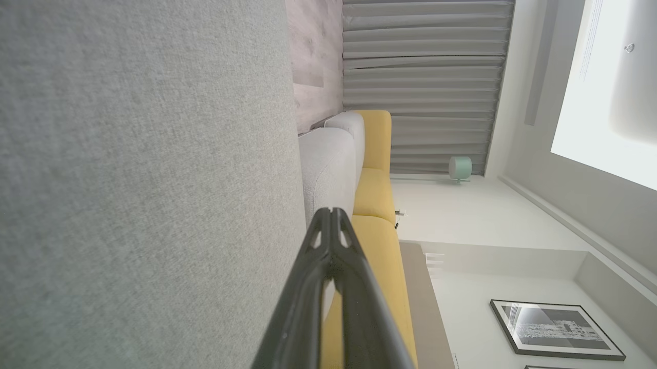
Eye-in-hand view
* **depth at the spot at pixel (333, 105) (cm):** 265
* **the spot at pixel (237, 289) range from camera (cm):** 21
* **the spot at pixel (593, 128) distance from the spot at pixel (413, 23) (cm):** 216
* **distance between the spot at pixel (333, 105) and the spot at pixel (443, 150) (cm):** 174
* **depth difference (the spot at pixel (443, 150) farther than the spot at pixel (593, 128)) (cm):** 130
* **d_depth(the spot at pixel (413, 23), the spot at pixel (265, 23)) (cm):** 270
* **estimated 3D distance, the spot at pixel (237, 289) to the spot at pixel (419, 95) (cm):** 354
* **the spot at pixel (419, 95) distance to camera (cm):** 322
